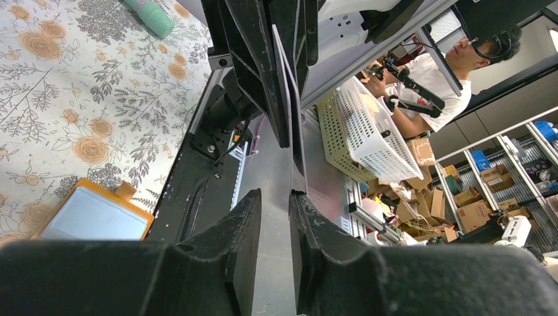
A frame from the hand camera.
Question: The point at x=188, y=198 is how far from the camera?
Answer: It's roughly 0.459m from the lens.

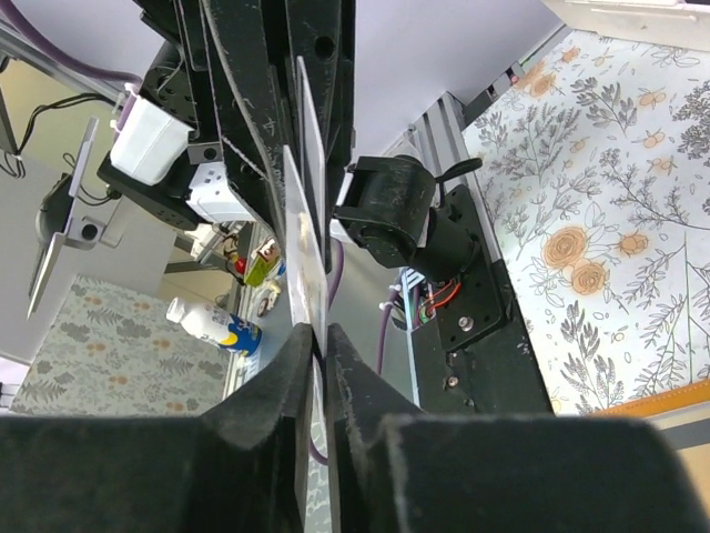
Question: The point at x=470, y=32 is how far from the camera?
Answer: It's roughly 0.646m from the lens.

